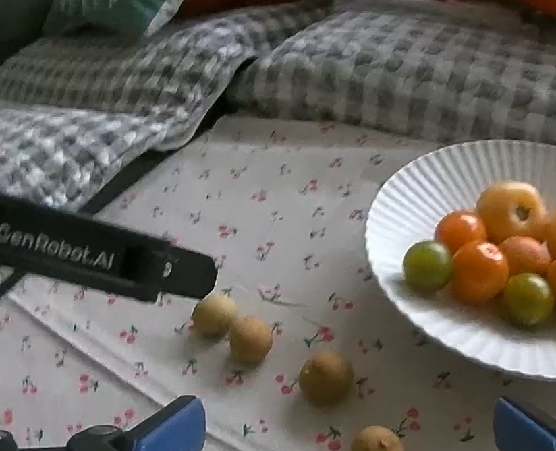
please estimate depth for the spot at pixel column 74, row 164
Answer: about 42.5cm
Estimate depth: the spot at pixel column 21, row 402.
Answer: about 28.9cm
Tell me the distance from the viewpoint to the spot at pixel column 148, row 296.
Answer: about 16.1cm
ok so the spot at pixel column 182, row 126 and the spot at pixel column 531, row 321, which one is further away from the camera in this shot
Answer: the spot at pixel column 182, row 126
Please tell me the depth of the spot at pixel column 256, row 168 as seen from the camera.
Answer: about 44.4cm
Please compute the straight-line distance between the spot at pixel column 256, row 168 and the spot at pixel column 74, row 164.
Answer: about 16.5cm
